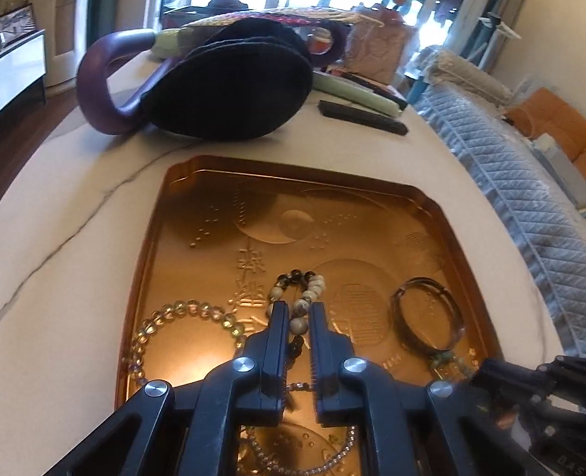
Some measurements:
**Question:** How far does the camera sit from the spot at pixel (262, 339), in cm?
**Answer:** 9.5

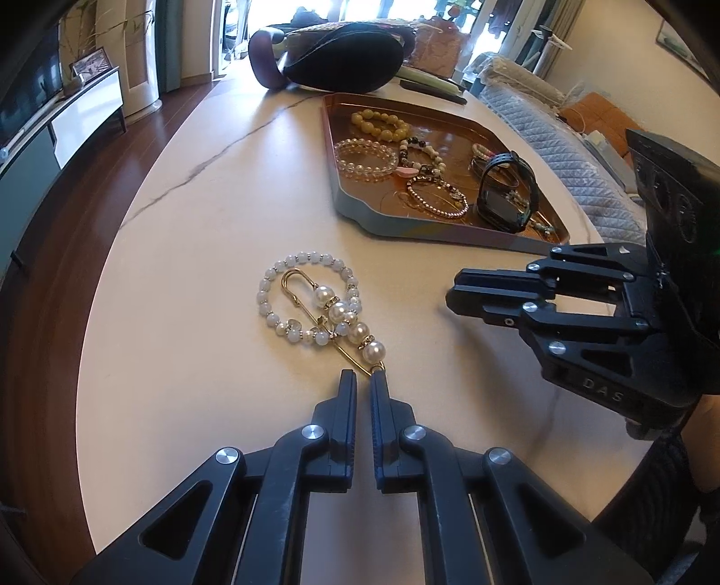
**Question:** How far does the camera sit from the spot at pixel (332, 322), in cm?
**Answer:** 14.2

